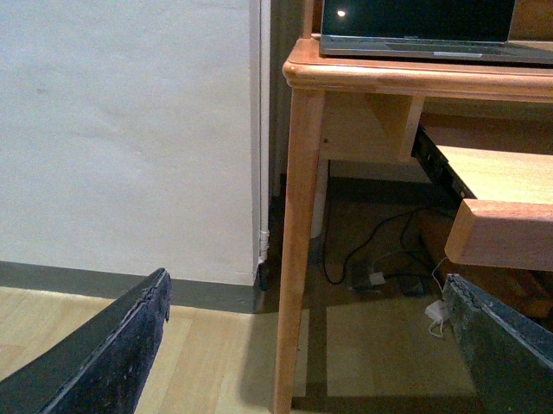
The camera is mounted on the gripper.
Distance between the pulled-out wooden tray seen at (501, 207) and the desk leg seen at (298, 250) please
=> Best guess: 12.0 inches.
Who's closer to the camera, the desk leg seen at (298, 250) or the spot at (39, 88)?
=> The desk leg seen at (298, 250) sits closer.
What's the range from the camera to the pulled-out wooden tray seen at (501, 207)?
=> Roughly 9.3 inches from the viewpoint.
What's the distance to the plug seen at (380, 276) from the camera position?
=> Roughly 44.4 inches.
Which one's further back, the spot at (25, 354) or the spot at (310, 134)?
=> The spot at (25, 354) sits farther back.
